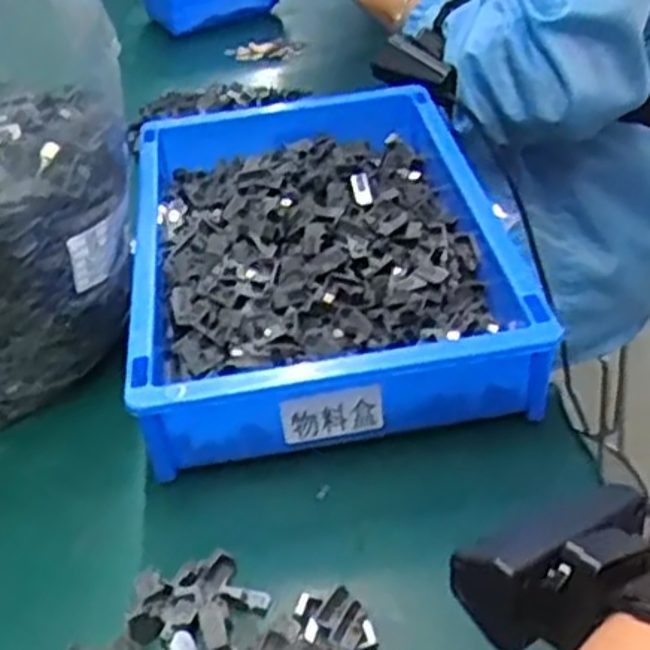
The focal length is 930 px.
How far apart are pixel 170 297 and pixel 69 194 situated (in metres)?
0.094

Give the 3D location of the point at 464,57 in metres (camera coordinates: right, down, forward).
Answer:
(0.106, -0.204, 0.700)

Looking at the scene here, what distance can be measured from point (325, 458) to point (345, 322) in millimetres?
76

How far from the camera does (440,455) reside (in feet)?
1.581

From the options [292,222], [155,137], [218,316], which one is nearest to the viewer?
[218,316]

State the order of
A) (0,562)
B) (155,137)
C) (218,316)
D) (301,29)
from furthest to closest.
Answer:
(301,29) > (155,137) > (218,316) > (0,562)

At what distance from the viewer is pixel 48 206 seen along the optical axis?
46.1 centimetres

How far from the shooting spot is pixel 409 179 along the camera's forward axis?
62.8 cm

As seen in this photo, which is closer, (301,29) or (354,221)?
(354,221)

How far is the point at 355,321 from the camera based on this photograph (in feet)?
1.658

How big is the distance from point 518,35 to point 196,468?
406mm

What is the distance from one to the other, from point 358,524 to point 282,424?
65mm

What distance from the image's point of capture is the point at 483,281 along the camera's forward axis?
528 mm

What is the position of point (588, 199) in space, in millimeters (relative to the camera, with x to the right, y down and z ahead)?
(248, -118, 867)

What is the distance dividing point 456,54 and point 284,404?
1.200ft

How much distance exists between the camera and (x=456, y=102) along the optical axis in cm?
71.7

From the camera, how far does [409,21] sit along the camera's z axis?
740mm

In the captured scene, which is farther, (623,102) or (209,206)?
(623,102)

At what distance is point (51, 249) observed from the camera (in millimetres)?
471

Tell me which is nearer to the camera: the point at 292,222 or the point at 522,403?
the point at 522,403

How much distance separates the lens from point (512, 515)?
47.1 cm

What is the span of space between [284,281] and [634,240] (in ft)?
1.652

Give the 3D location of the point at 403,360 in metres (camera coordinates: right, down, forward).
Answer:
(0.037, 0.016, 0.439)
